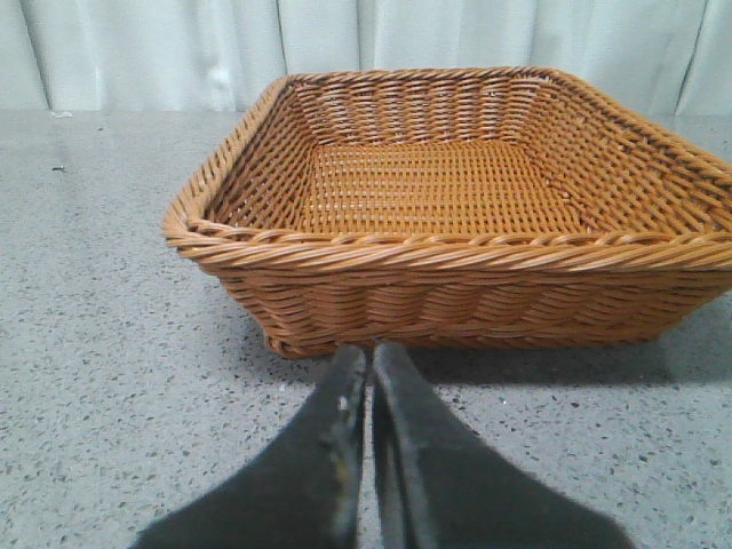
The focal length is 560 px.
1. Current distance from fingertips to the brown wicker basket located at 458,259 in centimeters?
8.5 cm
